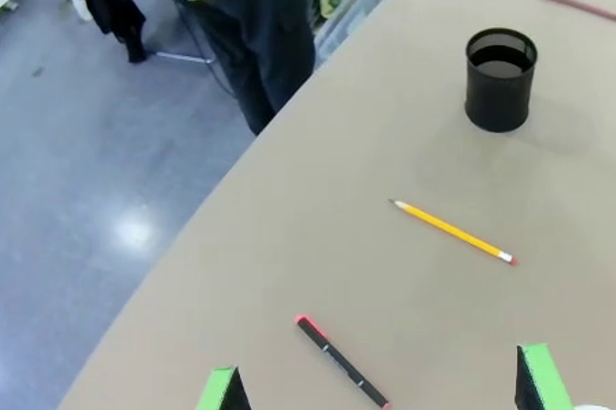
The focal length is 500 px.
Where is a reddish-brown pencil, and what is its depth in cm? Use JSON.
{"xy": [581, 4], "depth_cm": 67.9}
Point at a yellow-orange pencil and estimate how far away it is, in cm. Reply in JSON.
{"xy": [453, 232], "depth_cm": 54.6}
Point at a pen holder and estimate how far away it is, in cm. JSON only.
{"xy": [498, 78], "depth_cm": 51.5}
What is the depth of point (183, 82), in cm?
206.5
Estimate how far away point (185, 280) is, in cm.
56.9
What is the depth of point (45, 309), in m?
1.677
